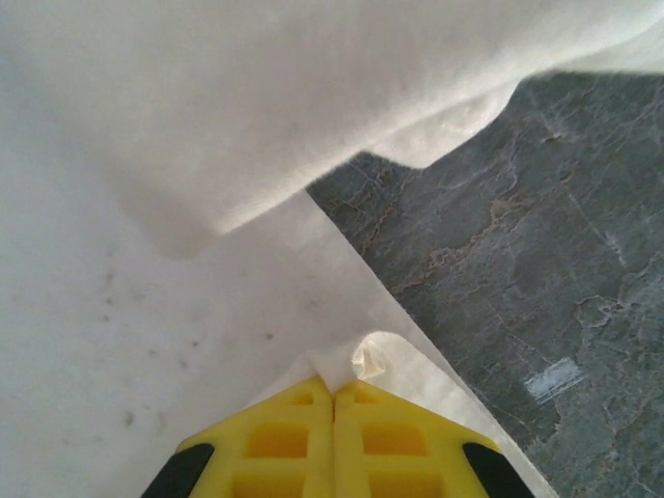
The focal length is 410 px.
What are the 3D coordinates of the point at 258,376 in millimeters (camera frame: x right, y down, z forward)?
(-26, 43, 135)

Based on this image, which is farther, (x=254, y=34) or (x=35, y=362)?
(x=35, y=362)

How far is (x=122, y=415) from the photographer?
0.139 m

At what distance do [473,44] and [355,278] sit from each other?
2.85 inches

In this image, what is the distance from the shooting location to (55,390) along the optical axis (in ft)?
0.457

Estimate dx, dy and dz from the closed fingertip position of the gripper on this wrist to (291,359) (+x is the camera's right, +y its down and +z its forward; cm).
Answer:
(-1.5, 0.2, 4.0)

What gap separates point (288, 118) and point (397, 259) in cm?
5.4

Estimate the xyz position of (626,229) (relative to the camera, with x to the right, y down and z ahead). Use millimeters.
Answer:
(89, -5, 124)

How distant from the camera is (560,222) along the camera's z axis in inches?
4.90

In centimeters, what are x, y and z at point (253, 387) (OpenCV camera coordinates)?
(-2.8, 4.7, 13.5)

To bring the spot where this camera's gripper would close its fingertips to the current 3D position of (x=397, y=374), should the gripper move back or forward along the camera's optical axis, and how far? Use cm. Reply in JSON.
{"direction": "forward", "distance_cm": 3.5}

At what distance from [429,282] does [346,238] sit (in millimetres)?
30

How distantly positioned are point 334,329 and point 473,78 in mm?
83

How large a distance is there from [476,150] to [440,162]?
0.011 metres

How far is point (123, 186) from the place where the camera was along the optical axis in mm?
129

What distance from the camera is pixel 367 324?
0.130 m

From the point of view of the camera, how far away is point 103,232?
132 mm

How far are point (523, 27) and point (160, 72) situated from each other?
0.335ft

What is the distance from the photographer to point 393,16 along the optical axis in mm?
103

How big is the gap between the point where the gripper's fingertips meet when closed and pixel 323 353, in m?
0.037

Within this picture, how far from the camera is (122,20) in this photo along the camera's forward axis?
12.2cm

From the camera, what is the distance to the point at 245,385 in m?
0.135

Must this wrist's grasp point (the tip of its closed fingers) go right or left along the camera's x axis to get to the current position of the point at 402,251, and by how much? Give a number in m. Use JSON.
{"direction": "right", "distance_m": 0.020}
